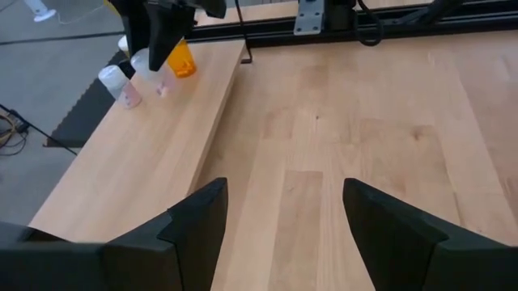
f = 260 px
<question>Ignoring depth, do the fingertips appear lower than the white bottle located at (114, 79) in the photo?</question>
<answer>Yes.</answer>
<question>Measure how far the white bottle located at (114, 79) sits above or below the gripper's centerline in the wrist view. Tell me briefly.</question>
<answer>21mm up.</answer>
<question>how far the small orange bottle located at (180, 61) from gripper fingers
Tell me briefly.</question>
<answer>Distance is 370mm.</answer>
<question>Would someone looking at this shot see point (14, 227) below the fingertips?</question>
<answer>Yes.</answer>
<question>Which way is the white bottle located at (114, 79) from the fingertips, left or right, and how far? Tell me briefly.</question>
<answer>My estimate is 222mm left.</answer>
